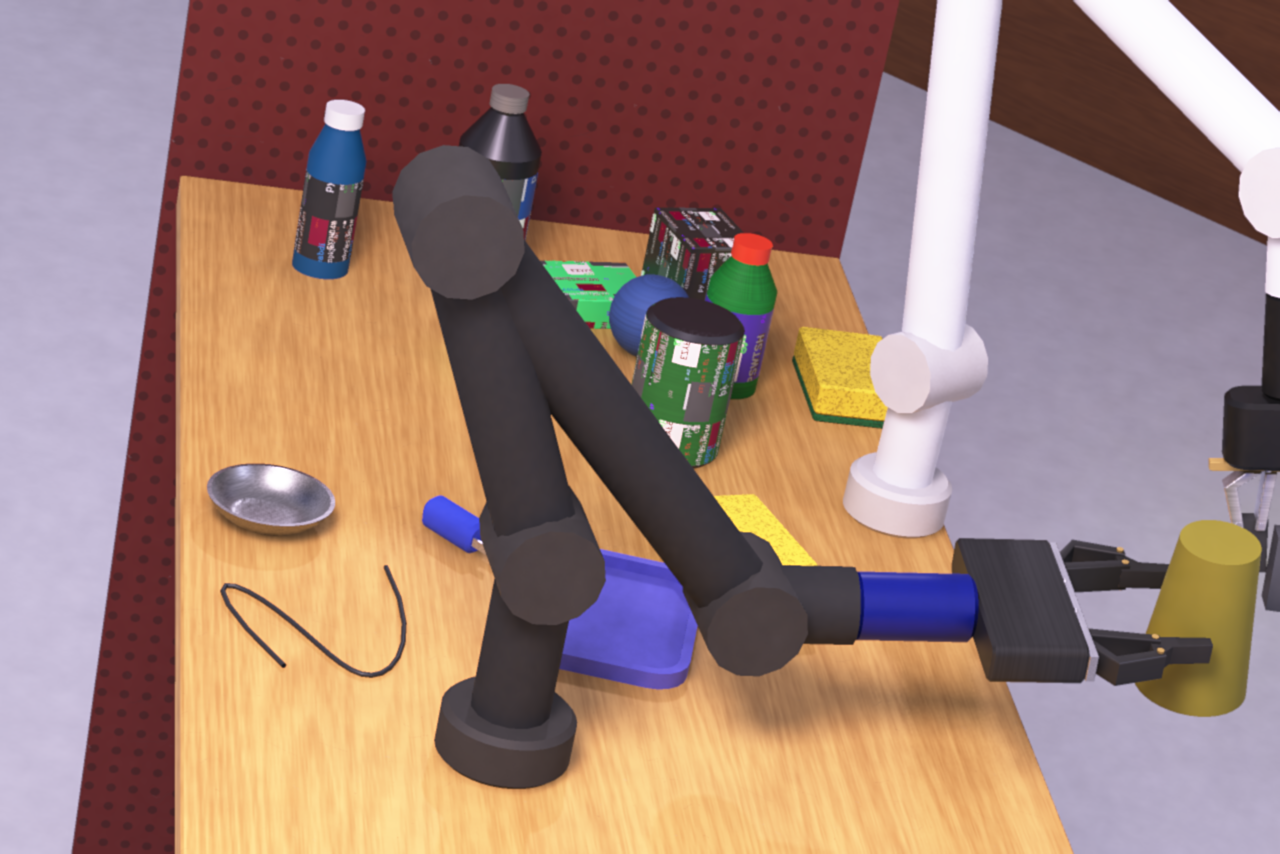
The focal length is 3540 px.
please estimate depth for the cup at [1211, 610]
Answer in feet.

The camera is separated from the cup at [1211, 610] by 7.4 ft.

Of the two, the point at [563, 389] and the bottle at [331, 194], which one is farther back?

Out of the point at [563, 389] and the bottle at [331, 194], the one further from the camera is the bottle at [331, 194].

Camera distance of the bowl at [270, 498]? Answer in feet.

From the lens, the bowl at [270, 498] is about 8.1 ft away.

